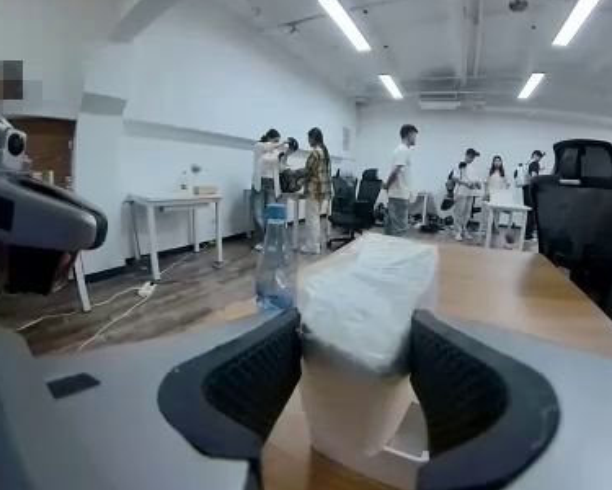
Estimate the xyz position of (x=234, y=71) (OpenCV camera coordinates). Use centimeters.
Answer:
(-103.8, -220.1, 274.0)

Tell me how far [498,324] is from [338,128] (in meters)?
5.442

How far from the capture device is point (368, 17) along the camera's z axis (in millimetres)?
2463

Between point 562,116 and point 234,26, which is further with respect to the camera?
point 562,116

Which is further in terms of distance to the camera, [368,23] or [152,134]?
[368,23]

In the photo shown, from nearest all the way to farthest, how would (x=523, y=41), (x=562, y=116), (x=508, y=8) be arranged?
(x=508, y=8) < (x=523, y=41) < (x=562, y=116)

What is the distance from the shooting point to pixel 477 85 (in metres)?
3.606

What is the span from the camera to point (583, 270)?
0.609m

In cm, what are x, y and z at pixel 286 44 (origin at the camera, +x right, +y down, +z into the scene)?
(-45.4, -314.4, 319.2)

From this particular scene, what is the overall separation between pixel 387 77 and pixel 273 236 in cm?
419.8

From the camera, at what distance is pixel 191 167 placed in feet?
8.846

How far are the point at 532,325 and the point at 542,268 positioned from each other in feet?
1.410

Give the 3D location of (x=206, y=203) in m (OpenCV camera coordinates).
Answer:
(-1.040, -0.404, 2.519)

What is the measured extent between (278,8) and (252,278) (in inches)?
133.65

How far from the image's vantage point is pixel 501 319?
0.418 m

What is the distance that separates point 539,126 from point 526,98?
2.306ft

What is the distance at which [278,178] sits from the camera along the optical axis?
3.166 meters

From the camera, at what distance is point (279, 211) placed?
36.7 cm

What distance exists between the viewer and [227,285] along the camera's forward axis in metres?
2.289

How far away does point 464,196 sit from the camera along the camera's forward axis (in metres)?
3.533

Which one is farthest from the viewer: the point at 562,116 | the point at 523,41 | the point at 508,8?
the point at 562,116

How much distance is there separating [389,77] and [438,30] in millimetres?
1104
